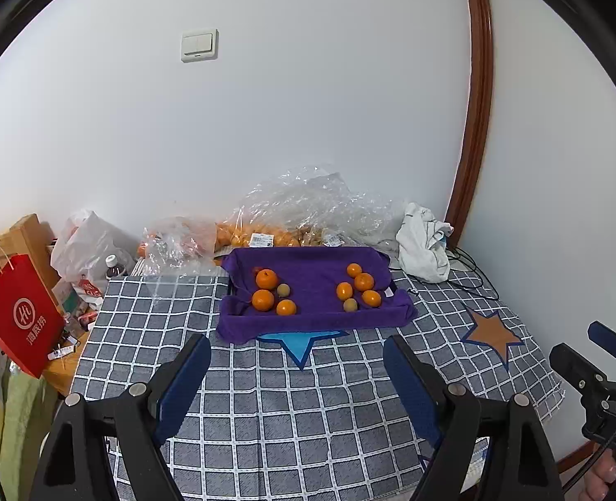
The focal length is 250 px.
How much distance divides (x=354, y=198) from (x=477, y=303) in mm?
413

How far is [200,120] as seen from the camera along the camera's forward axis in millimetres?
525

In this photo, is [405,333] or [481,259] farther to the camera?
[481,259]

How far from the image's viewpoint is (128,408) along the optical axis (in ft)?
0.173

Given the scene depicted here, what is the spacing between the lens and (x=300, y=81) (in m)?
0.522

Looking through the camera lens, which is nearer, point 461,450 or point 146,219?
point 461,450

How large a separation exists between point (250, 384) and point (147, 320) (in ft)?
0.772

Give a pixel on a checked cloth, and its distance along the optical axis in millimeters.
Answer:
(284, 399), 303 millimeters

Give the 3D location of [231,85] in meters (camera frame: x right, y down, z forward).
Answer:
(-0.176, -0.402, 0.496)

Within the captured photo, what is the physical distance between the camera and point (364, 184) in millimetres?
700

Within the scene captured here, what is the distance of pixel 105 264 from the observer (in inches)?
19.59

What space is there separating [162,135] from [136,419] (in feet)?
2.173

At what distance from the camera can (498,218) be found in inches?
23.66

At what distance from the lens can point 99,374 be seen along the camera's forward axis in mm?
267

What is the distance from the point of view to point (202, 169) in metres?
0.591

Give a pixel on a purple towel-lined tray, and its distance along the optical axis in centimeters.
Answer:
(314, 313), 41.0 centimeters

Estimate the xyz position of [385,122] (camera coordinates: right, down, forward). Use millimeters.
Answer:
(215, -354, 611)

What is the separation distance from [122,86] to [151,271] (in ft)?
1.627

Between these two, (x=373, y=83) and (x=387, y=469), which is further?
(x=373, y=83)
